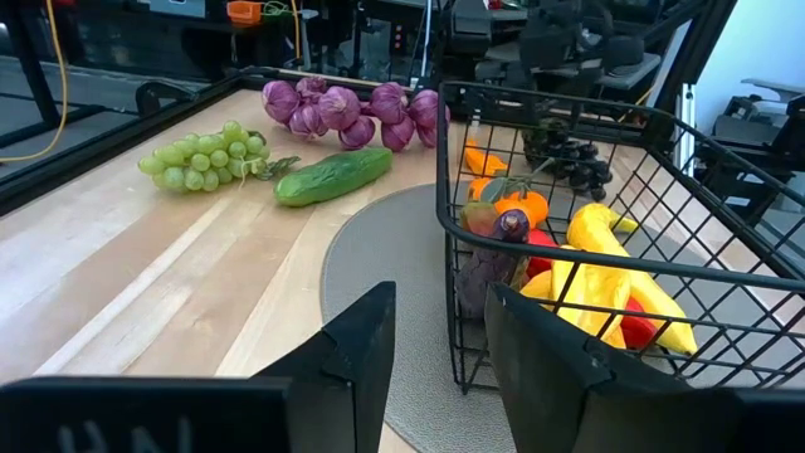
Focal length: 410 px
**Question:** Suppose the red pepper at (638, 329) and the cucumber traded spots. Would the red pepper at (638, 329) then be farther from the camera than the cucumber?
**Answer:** yes

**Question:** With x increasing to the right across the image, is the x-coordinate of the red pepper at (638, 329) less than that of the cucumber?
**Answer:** no

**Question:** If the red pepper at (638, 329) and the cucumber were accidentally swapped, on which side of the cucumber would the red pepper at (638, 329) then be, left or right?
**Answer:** left

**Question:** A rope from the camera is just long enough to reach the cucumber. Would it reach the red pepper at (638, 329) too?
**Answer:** yes

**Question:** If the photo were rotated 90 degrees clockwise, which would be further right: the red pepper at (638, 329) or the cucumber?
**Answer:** the cucumber

